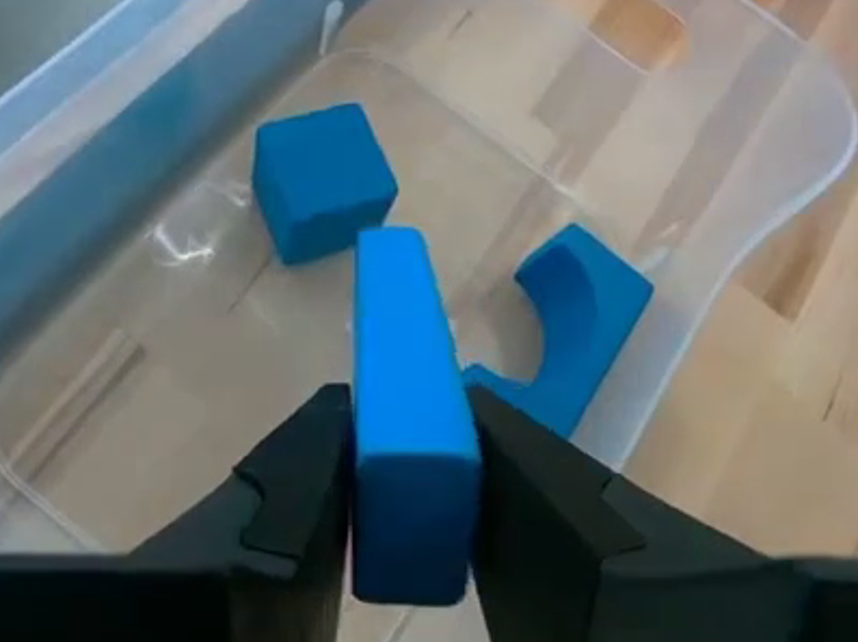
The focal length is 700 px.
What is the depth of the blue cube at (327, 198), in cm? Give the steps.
Actual span ≈ 3.9 cm
Opposite edges: (293, 115), (348, 247)
Span in the image = √((348 - 293)² + (247 - 115)²) = 143 px
Distance = focal length · actual span / span in the image = 700 · 3.9 / 143 = 19.1 cm
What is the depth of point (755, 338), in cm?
22.8
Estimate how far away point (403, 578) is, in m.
0.09
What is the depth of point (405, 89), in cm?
23.4
